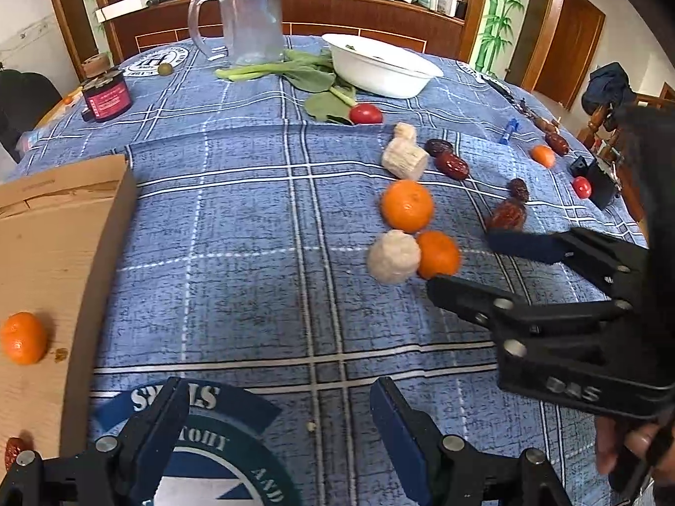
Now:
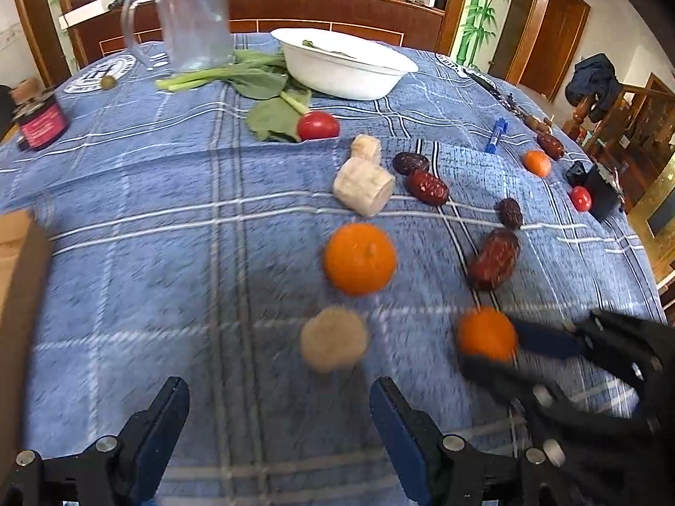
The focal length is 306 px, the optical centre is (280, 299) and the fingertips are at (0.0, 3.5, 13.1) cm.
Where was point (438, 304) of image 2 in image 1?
[465, 247]
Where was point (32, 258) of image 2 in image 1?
[124, 197]
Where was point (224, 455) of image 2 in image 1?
[309, 346]
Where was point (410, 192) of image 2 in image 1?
[439, 168]
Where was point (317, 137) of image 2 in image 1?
[366, 122]
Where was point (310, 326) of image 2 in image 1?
[374, 252]
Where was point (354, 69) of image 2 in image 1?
[391, 72]
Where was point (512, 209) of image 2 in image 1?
[520, 186]
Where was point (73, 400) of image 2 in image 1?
[166, 308]
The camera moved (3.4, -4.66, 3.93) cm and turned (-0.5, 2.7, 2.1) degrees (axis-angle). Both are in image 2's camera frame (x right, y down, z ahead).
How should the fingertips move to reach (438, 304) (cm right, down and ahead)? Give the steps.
In image 1: (465, 247)
Lens distortion: too large to triangulate
Estimated depth ~ 15.6 cm
Right of the camera ~ 8.9 cm
Down from the camera ~ 0.3 cm
From the fingertips = (right, down, depth) - fingertips = (8.9, 0.3, 15.6) - (0.0, 3.5, 13.1) = (8.9, -3.2, 2.5) cm
Is that point where the fingertips would close? no
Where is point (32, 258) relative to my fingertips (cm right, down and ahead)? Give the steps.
In image 1: (124, 197)
Lens distortion: too large to triangulate
Estimated depth ~ 14.4 cm
Right of the camera ~ -15.6 cm
Down from the camera ~ -2.6 cm
From the fingertips = (right, down, depth) - fingertips = (-15.6, -2.6, 14.4) - (0.0, 3.5, 13.1) = (-15.6, -6.1, 1.3) cm
Is that point where the fingertips would close? no
